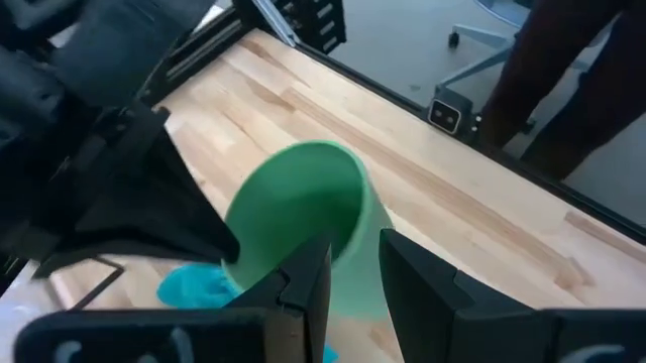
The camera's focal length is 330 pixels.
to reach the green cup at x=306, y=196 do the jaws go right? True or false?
False

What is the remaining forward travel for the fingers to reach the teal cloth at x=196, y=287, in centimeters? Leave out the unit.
21.2

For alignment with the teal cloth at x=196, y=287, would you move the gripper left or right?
left

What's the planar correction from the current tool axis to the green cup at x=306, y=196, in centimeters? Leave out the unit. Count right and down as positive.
[-2.3, 2.2]

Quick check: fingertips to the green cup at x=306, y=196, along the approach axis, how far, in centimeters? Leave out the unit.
9.5

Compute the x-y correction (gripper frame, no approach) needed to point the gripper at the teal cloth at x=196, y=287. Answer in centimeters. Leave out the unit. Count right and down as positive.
[-15.9, 18.2]

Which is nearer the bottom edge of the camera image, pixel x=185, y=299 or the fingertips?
Pixel x=185, y=299

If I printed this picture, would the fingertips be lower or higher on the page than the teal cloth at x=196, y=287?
Higher

